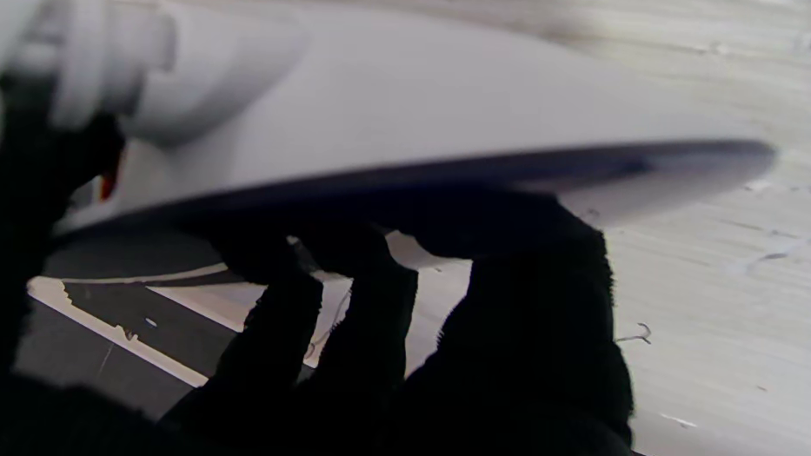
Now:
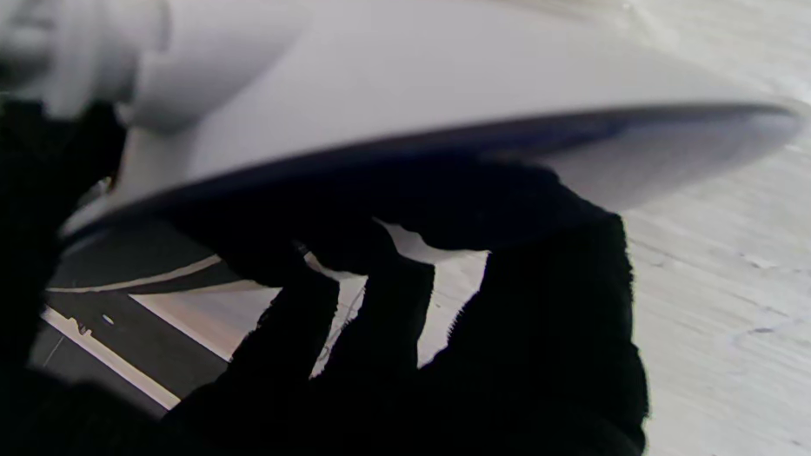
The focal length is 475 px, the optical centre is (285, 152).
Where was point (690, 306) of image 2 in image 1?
[690, 239]
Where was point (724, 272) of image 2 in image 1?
[716, 200]
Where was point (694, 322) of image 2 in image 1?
[698, 256]
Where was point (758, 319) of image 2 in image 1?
[767, 244]
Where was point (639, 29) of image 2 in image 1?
out of view
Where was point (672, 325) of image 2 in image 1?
[676, 261]
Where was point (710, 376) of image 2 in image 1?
[731, 309]
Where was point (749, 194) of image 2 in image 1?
[720, 112]
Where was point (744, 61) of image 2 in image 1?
out of view
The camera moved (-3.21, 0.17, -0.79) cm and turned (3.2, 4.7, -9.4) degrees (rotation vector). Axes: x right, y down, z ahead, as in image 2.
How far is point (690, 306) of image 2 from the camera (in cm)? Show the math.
Match in image 1: (690, 239)
Lens distortion: small
With the camera's turn undone = (690, 239) rotated by (-3.2, -4.7, 9.4) degrees = (612, 320)
Parallax in x = 612 - 690 = -78 px
Pixels from centre = 612 - 285 = 327 px
Depth = (focal length × move right - pixels from centre × move ahead) / parallax = (475 × (-3.21) - 327 × (-0.79)) / (-78) = (-1524.75 - (-258.33)) / (-78) = -1266.42 / (-78) = 16.2 cm
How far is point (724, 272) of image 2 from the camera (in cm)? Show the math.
Match in image 1: (716, 200)
Lens distortion: small
With the camera's turn undone = (716, 200) rotated by (-3.2, -4.7, 9.4) degrees = (639, 286)
Parallax in x = 639 - 724 = -85 px
Pixels from centre = 639 - 285 = 354 px
Depth = (focal length × move right - pixels from centre × move ahead) / parallax = (475 × (-3.21) - 354 × (-0.79)) / (-85) = (-1524.75 - (-279.66)) / (-85) = -1245.09 / (-85) = 14.6 cm
